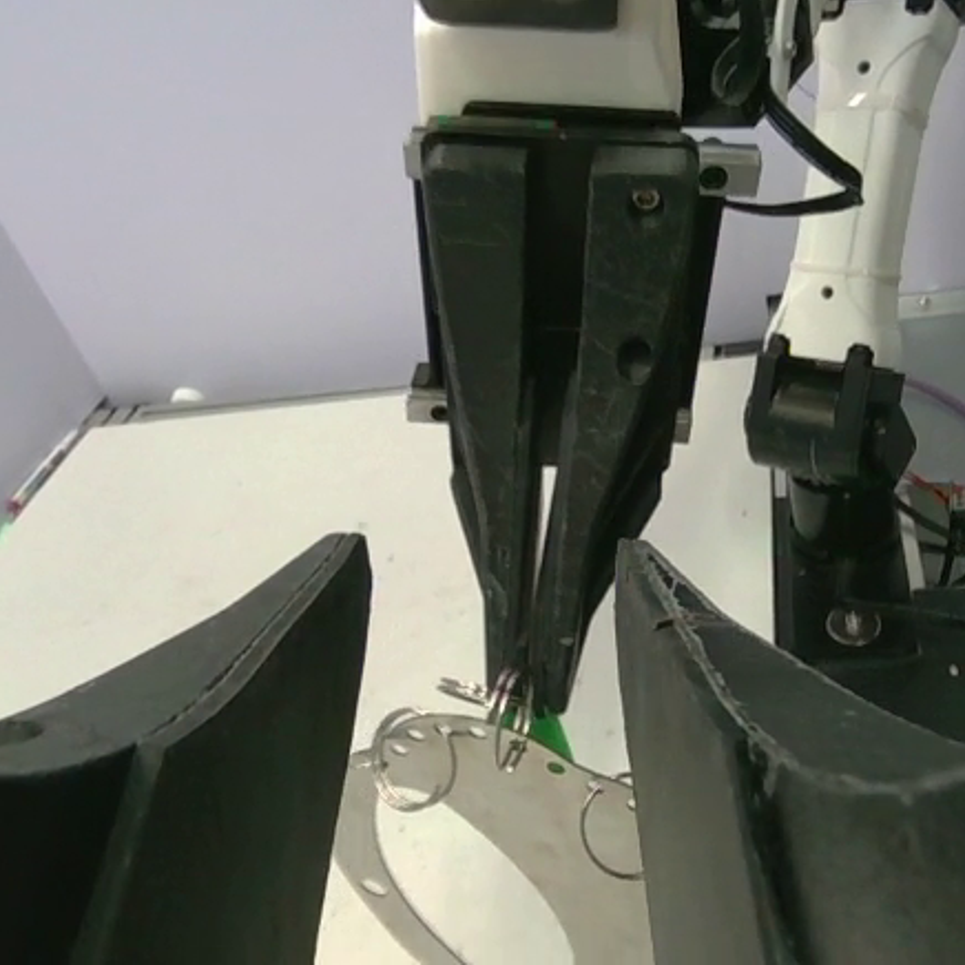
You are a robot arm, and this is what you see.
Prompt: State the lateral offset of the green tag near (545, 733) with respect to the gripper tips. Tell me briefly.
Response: About 1.1 centimetres right.

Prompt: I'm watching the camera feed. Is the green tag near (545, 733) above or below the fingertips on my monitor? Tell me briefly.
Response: The green tag near (545, 733) appears below the fingertips in the image.

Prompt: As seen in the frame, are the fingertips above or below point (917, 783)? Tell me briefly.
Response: In the frame, the fingertips are above point (917, 783).

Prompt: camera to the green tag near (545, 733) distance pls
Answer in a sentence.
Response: The depth is 21.5 centimetres.

